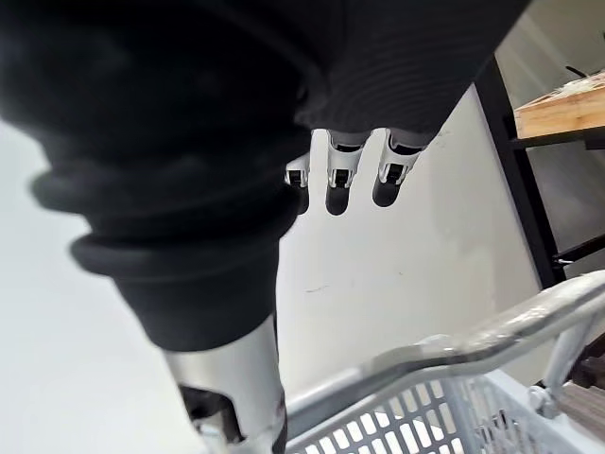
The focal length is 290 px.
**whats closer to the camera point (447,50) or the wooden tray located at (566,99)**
point (447,50)

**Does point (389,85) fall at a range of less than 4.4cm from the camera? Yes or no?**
no

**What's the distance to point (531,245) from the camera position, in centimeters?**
71.0

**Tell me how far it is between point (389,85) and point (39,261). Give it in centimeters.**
62.7

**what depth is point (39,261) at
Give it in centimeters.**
48.6

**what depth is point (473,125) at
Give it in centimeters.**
65.9

